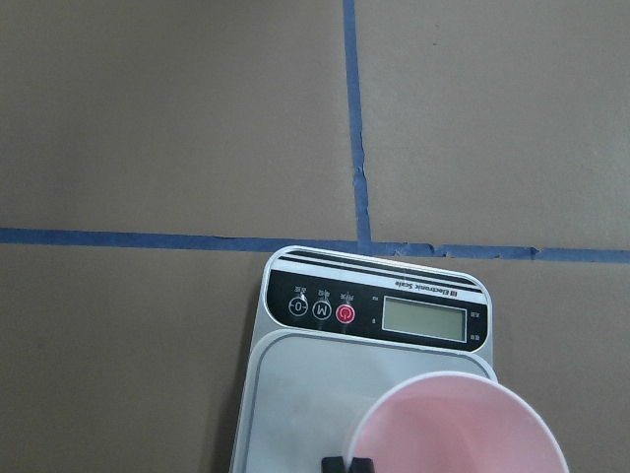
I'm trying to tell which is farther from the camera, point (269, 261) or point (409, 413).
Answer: point (269, 261)
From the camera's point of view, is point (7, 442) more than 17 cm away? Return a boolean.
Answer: true
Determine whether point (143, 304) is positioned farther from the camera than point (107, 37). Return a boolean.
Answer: false
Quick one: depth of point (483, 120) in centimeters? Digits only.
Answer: 36.7
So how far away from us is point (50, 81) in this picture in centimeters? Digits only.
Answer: 32.5
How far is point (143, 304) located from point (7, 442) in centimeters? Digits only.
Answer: 10.2
